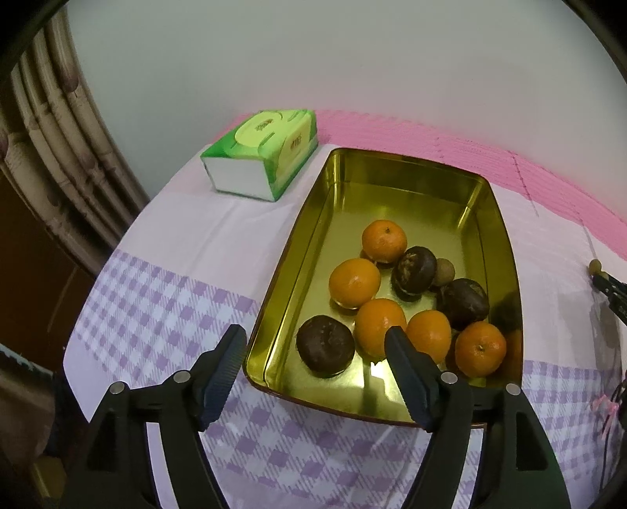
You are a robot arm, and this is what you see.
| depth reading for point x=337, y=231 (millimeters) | 230 |
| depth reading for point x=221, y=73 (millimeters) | 368 |
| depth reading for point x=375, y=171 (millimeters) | 247 |
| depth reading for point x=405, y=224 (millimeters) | 229 |
